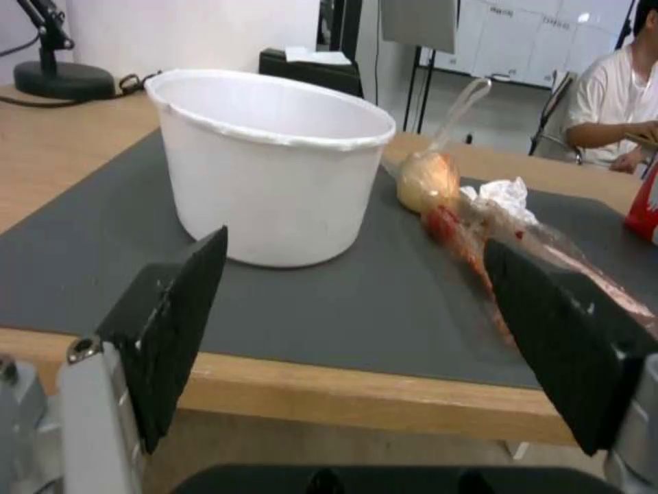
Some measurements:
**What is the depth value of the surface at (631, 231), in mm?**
504 millimetres

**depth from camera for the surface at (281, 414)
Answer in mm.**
223 millimetres

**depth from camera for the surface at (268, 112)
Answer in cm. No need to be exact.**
43 centimetres

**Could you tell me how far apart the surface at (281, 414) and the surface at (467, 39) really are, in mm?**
2975 millimetres

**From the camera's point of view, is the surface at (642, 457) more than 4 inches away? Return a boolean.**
False

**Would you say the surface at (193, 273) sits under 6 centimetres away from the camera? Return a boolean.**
False

